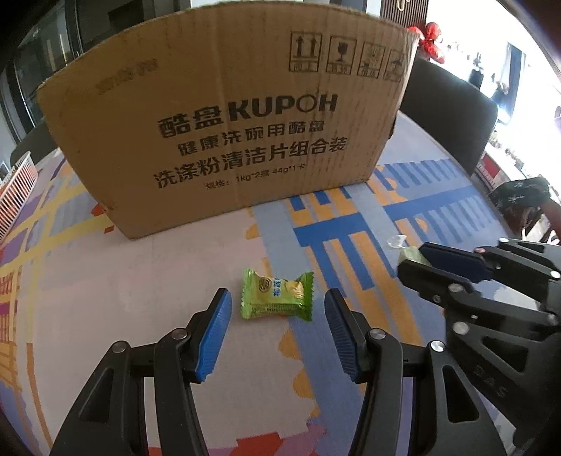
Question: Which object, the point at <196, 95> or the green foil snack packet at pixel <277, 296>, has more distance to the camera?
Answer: The farther one is the green foil snack packet at pixel <277, 296>.

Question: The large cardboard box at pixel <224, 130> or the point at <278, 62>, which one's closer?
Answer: The point at <278, 62>, it seems.

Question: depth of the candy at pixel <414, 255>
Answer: Roughly 4.9 inches.

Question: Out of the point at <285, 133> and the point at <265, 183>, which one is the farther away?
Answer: The point at <265, 183> lies farther out.

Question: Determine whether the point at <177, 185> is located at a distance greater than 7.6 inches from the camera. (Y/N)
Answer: N.

